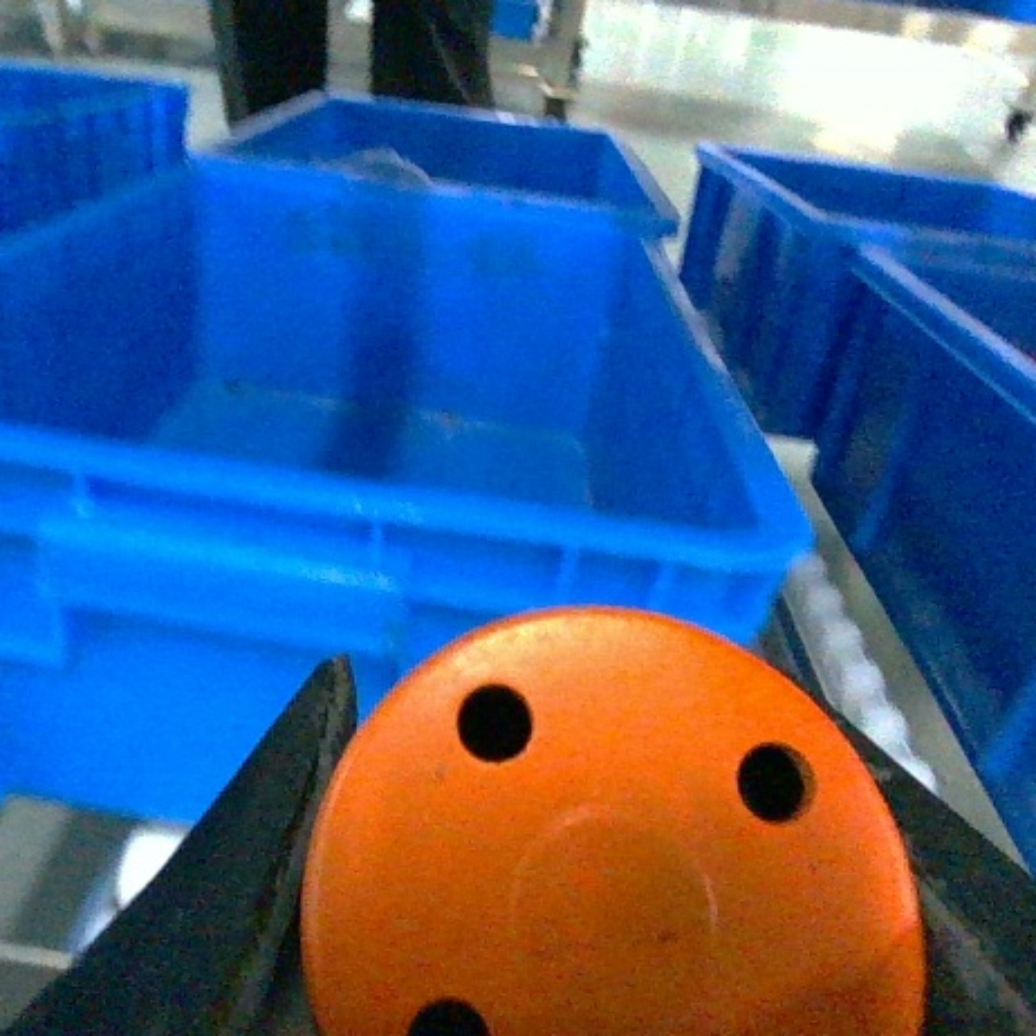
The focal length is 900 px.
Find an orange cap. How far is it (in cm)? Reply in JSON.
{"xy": [599, 828], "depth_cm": 6.4}
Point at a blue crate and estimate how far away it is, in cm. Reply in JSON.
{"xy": [236, 424], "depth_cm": 64.9}
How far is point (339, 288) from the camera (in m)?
0.632
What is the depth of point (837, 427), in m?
0.627
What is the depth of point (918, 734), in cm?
47.6
